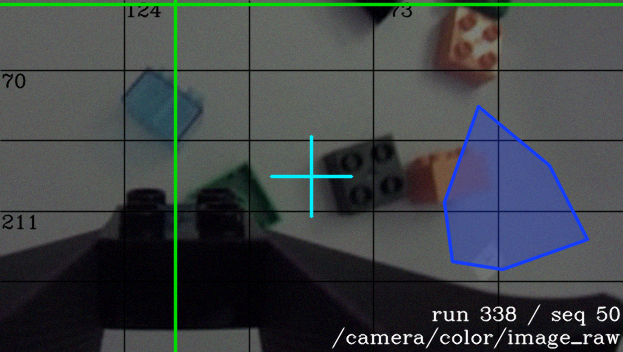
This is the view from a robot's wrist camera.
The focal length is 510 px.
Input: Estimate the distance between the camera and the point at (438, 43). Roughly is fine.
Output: 11 inches
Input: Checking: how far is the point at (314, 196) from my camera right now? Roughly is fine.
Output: 10 inches
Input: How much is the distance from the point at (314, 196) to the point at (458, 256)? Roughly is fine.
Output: 3 inches
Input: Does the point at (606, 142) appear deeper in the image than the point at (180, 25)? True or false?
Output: True
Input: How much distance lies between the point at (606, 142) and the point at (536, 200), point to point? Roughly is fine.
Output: 3 inches
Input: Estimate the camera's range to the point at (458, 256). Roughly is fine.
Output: 11 inches
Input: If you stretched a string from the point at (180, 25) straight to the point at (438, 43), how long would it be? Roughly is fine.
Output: 6 inches
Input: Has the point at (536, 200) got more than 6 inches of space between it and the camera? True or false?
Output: True
